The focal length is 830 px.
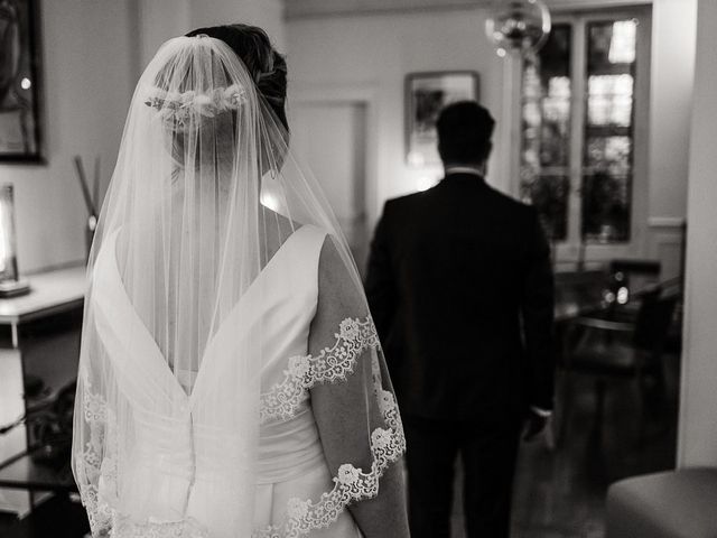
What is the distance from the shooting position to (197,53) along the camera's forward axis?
4.18ft

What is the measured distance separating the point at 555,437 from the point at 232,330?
3600 millimetres

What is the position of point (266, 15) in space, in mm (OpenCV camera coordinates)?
(-557, -1531, 5004)

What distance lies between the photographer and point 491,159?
7.68 metres

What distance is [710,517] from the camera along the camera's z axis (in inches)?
96.0

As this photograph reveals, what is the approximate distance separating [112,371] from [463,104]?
137cm

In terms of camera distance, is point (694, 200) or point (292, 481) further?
point (694, 200)

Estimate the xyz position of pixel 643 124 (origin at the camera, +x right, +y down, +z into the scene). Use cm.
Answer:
(265, -134, 770)

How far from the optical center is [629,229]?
785 cm

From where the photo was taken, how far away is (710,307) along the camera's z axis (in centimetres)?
268

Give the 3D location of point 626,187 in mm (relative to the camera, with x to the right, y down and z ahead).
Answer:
(2542, -769, 7859)

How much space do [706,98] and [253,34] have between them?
1.79 metres

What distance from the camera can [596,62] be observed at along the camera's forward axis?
782 centimetres

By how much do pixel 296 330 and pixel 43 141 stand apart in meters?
2.83

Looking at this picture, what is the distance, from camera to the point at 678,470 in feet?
9.22

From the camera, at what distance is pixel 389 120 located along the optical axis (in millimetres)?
7961

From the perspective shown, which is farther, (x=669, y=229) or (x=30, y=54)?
(x=669, y=229)

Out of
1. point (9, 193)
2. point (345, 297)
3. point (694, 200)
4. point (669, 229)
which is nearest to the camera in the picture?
point (345, 297)

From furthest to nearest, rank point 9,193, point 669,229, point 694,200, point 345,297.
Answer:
point 669,229 > point 9,193 > point 694,200 > point 345,297

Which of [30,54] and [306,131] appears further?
[306,131]

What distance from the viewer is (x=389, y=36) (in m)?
7.85

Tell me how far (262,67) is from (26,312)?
1.91 meters

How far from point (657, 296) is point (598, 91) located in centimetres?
374
